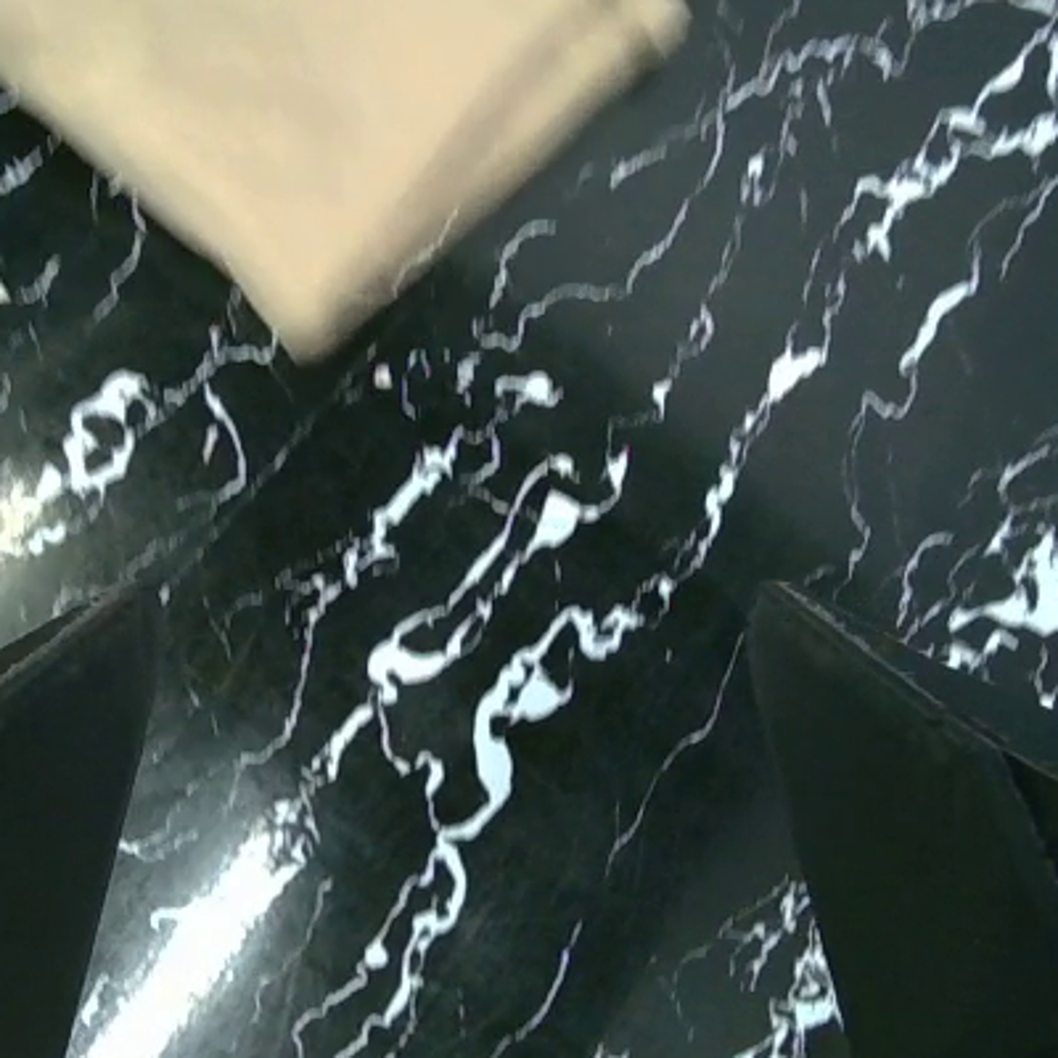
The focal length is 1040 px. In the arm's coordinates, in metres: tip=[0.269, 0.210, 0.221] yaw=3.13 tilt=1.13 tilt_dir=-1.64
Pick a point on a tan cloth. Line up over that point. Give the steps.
Tan cloth: pixel (321, 38)
Where the gripper would land: (379, 687)
Error right in the picture ≈ -0.025 m
Error up in the picture ≈ 0.213 m
Picture right, in the arm's axes = (cos(yaw), sin(yaw)) = (cos(3.13), sin(3.13)) = (-1.000, 0.012)
Picture up, in the arm's axes = (-sin(yaw), cos(yaw)) = (-0.012, -1.000)
Move = error right × picture right + error up × picture up = -0.025 × (-1.000, 0.012) + 0.213 × (-0.012, -1.000) = (0.022, -0.213) m
New position = tip + move = (0.269, 0.210) + (0.022, -0.213) = (0.291, -0.003) m
Distance to move = √(0.022² + (-0.213)²) = 0.214 m
Lined up before moving (within 0.02 m)? 0.214 ≥ 0.02, so no
